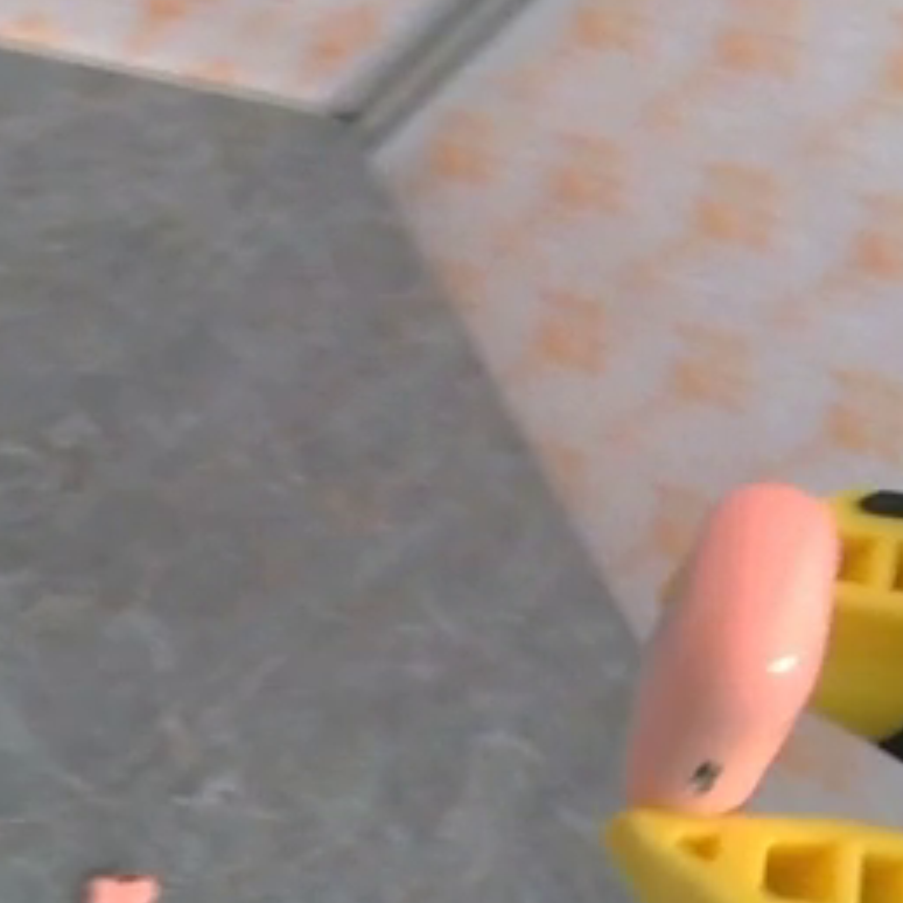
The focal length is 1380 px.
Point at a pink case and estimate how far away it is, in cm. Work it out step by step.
Location: (733, 652)
Opposite edges: (683, 809), (790, 487)
Apparent span = √((790 - 683)² + (809 - 487)²) = 339 px
Physical span ≈ 5.3 cm
Depth = focal length × physical span / apparent span = 1380 × 5.3 / 339 = 21.6 cm
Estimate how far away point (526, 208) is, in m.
0.857
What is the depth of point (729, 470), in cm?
79.4
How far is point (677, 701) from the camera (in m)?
0.211
